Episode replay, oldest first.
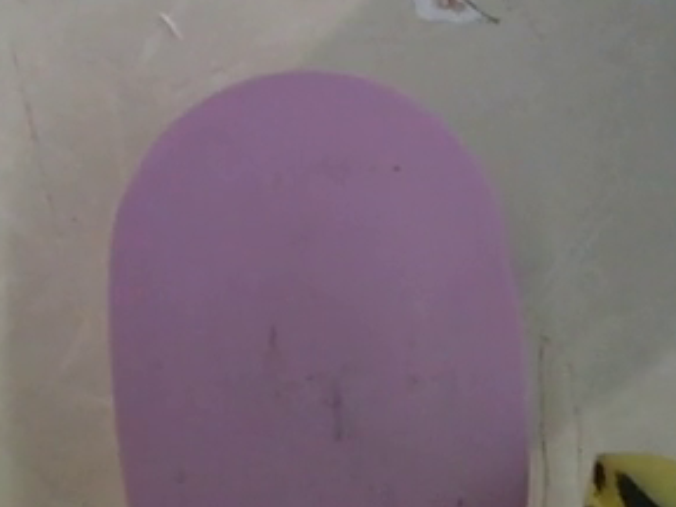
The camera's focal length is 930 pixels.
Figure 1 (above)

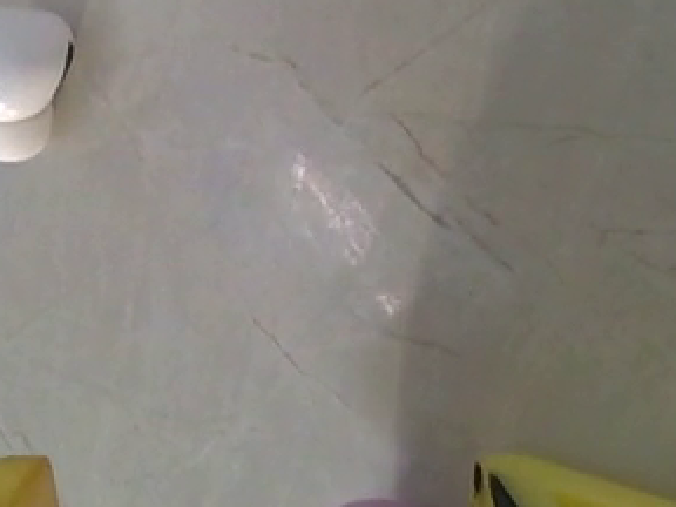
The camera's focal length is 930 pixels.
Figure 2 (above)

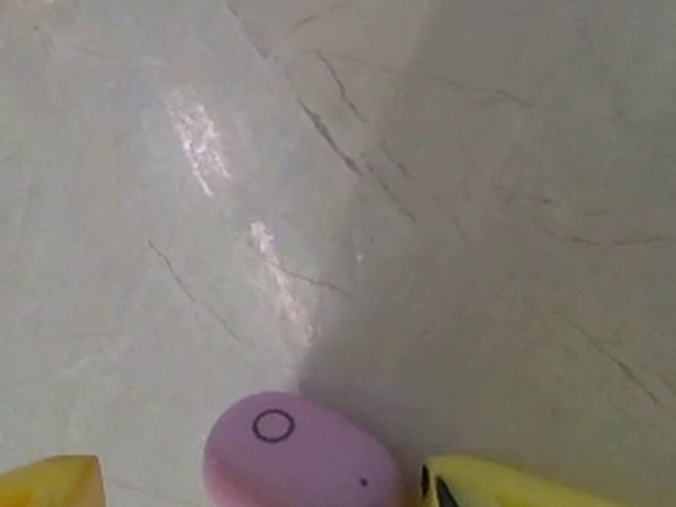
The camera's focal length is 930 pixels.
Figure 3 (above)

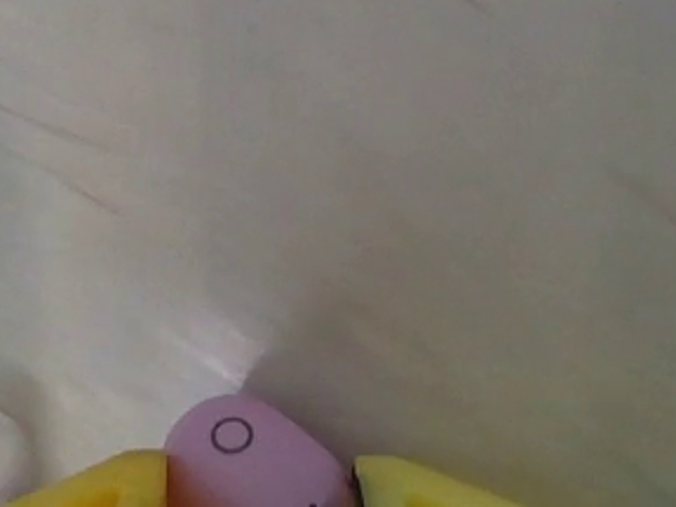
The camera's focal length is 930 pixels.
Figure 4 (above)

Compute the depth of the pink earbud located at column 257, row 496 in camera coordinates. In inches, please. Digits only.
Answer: 3.5
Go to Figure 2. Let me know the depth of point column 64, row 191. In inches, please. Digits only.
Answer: 5.3
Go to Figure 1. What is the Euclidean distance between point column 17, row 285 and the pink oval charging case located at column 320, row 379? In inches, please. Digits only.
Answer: 1.7
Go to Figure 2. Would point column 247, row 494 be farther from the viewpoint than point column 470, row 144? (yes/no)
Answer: yes
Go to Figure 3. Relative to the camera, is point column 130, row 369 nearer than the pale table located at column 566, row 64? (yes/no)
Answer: no
